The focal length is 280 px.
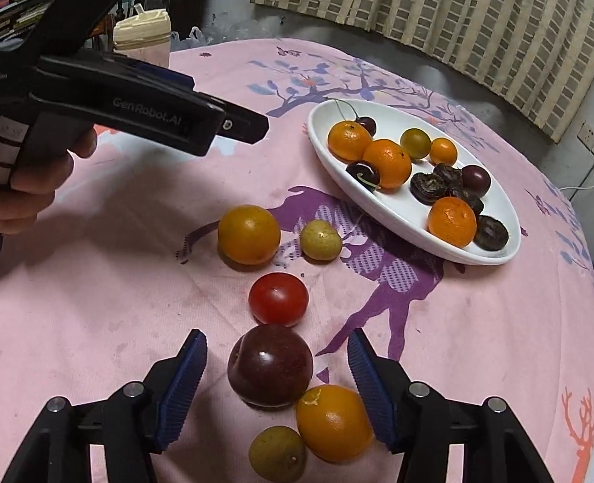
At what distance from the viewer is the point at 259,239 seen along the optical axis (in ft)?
0.51

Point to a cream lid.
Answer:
[142,35]

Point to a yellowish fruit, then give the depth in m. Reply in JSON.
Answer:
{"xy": [321, 240], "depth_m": 0.175}

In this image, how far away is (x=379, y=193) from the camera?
0.797 ft

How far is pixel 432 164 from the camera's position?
0.32 m

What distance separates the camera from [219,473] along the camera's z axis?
0.303ft

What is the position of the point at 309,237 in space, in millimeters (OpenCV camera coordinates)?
(8, -2, 178)

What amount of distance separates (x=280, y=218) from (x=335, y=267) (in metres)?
0.05

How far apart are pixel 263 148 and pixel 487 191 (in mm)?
254

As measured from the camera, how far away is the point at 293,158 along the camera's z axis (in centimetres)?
25.4

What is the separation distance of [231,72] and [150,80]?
1.274ft

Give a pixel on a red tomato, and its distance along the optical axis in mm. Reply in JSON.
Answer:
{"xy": [278, 299], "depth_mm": 138}

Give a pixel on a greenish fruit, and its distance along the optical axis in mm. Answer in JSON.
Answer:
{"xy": [277, 453], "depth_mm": 89}

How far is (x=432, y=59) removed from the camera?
833mm

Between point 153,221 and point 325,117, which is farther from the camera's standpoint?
point 325,117

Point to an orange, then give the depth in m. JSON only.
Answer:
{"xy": [333, 423], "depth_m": 0.097}

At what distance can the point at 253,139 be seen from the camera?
0.491ft

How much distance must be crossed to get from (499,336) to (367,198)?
0.509 feet

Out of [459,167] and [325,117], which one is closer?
[325,117]

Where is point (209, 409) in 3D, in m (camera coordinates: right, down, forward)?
(-0.041, 0.079, 0.112)

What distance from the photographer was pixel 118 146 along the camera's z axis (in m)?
0.23

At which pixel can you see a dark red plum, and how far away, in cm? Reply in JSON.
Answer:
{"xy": [271, 368], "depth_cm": 10.4}

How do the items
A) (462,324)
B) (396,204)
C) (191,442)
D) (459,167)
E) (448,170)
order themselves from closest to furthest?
(191,442) < (462,324) < (396,204) < (448,170) < (459,167)
